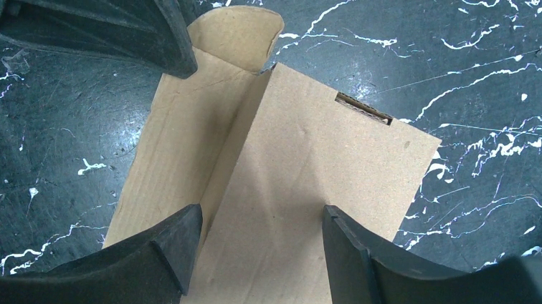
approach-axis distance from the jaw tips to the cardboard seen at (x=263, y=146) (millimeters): 16
